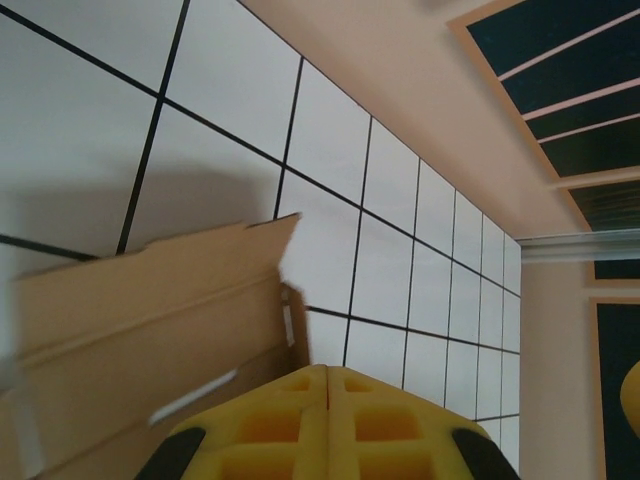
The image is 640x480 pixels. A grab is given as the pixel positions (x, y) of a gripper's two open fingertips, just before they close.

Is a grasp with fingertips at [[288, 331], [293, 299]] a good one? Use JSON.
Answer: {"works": false, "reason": "too_narrow"}

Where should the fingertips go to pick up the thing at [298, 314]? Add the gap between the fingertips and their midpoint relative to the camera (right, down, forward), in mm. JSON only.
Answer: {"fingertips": [[283, 275], [298, 366]], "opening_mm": 68, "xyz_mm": [-20, 58, 287]}

